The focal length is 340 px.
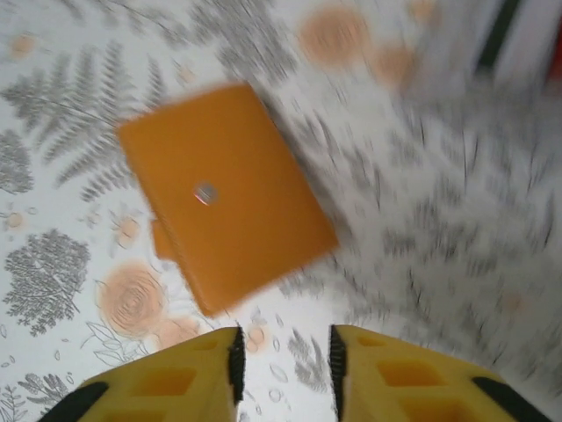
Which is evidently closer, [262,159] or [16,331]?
[262,159]

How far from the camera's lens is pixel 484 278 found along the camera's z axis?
174mm

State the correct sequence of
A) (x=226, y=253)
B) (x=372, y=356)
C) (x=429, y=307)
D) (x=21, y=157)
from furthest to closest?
1. (x=21, y=157)
2. (x=429, y=307)
3. (x=226, y=253)
4. (x=372, y=356)

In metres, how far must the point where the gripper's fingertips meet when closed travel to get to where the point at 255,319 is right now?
0.099

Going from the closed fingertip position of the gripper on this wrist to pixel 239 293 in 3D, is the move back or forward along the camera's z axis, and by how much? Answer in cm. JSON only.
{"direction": "forward", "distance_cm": 5.9}

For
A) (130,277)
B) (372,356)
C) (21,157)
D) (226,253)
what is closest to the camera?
(372,356)

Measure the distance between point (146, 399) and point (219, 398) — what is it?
1.3 centimetres

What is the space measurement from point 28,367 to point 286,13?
0.264 m

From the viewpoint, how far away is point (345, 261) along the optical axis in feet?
0.607

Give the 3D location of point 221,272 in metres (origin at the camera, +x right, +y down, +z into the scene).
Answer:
(-0.028, 0.027, 0.153)

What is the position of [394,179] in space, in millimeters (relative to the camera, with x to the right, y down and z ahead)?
(61, -17, 187)

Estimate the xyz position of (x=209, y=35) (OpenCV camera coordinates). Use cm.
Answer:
(-4.7, -11.0, 21.5)

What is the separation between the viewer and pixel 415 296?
0.178 meters

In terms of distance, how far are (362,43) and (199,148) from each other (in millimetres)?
115

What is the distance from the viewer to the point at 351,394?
70mm

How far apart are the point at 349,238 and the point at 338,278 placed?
0.072 feet

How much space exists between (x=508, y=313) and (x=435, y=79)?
0.130m

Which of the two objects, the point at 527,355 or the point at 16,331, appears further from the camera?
the point at 16,331

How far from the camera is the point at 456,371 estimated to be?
65mm

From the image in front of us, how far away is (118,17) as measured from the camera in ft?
0.744

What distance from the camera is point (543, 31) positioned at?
0.448ft

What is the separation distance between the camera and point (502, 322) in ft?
0.559

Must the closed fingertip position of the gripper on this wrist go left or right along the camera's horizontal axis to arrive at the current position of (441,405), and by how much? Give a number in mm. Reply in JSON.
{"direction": "right", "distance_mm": 26}

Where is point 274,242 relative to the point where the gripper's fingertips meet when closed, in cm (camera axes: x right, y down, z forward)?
(-0.5, -2.1, 6.8)

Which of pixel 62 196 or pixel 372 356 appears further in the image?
pixel 62 196

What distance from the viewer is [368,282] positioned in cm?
18.2
